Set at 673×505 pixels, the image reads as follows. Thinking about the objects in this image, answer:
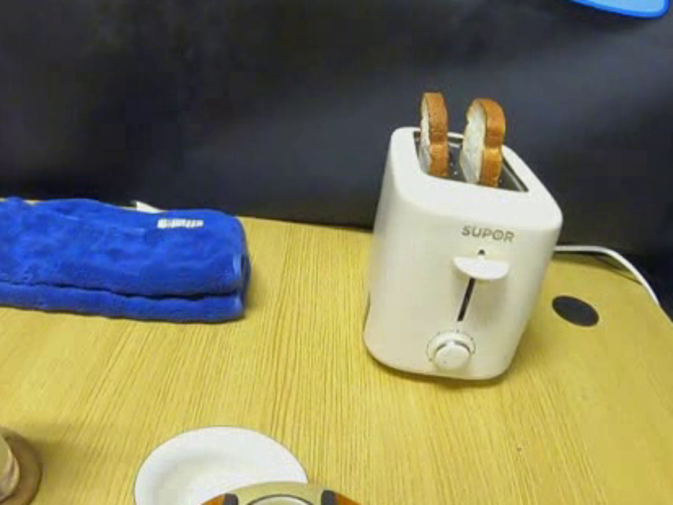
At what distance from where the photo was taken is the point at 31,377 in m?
0.352

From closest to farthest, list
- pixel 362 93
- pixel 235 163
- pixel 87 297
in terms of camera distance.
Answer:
1. pixel 87 297
2. pixel 362 93
3. pixel 235 163

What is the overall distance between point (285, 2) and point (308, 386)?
43.7 centimetres

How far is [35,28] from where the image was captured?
19.61 inches

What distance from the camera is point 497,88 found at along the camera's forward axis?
53.4 centimetres

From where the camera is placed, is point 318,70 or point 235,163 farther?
point 235,163

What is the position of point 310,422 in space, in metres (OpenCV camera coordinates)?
(-0.017, 0.138, 0.354)

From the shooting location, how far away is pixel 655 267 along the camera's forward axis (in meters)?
0.616

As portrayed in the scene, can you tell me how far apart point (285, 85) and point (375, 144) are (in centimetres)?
12.6

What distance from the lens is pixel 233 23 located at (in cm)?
51.4

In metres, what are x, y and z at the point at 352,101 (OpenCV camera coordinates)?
(0.021, -0.190, 0.560)

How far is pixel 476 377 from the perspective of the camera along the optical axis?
39.9 centimetres

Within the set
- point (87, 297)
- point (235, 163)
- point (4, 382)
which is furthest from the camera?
point (235, 163)

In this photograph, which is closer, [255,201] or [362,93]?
[362,93]

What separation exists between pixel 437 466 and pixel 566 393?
157 mm

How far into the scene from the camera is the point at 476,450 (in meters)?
0.343

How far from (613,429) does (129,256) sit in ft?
1.557

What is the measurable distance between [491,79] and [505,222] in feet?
0.918

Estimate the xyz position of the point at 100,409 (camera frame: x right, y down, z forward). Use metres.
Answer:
(-0.171, 0.129, 0.336)

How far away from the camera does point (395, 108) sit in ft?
1.837

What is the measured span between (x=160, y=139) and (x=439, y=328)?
1.384 feet

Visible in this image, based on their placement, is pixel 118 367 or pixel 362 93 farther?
pixel 362 93

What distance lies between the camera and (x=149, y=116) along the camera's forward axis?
0.578 metres
